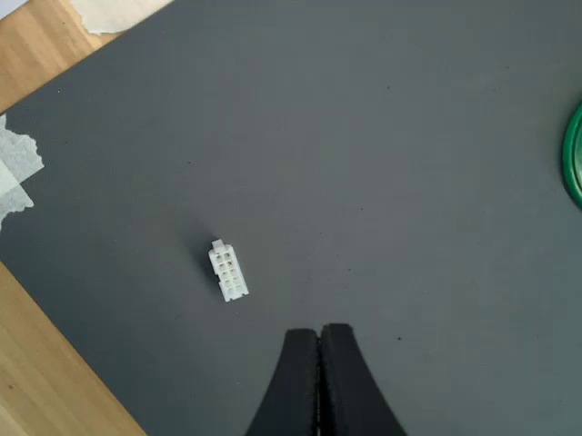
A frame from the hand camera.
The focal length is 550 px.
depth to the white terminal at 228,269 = 266 mm.
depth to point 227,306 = 288 mm.
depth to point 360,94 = 293 mm.
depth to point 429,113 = 301 mm.
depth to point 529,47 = 310 mm.
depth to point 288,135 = 287 mm.
